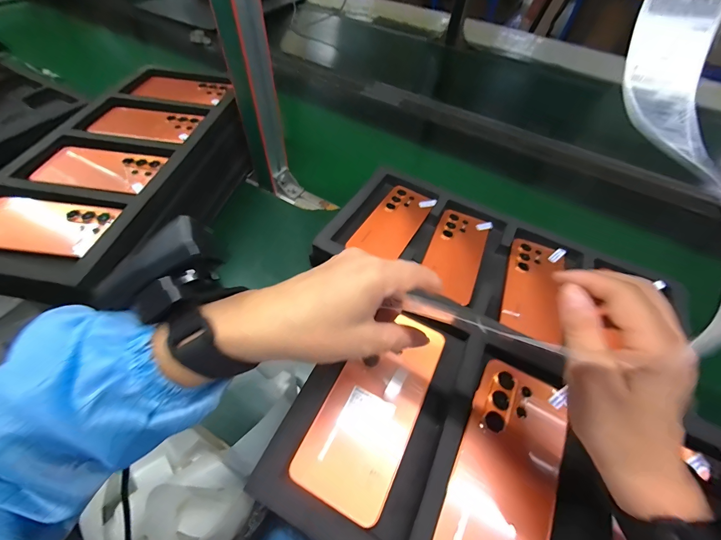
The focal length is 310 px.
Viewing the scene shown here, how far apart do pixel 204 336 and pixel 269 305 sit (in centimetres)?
3.8

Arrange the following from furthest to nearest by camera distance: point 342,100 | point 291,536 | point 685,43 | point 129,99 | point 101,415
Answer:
1. point 342,100
2. point 129,99
3. point 291,536
4. point 685,43
5. point 101,415

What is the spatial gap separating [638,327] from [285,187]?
0.55m

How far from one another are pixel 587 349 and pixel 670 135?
0.14 metres

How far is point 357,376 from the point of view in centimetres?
28.5

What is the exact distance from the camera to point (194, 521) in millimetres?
451

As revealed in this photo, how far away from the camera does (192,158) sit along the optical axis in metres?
0.45

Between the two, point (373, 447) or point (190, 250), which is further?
point (373, 447)

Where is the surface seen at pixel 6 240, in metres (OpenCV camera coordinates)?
(-0.440, -0.036, 0.380)

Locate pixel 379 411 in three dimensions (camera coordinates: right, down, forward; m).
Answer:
(0.017, 0.123, 0.267)

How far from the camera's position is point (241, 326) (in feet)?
0.55

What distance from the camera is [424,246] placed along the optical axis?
1.518ft

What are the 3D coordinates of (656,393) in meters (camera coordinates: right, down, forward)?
(0.152, 0.063, 0.157)

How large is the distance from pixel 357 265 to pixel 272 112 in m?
0.41

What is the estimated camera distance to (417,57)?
1.89 m

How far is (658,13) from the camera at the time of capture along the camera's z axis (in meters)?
0.18

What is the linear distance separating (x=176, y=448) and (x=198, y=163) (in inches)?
17.76

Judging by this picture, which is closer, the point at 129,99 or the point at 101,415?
the point at 101,415

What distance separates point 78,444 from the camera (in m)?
0.16

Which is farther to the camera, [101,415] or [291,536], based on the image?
[291,536]

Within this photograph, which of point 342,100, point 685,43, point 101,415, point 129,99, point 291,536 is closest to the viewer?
point 101,415

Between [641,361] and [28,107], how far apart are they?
101.7cm

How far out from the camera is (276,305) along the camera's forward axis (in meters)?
0.17
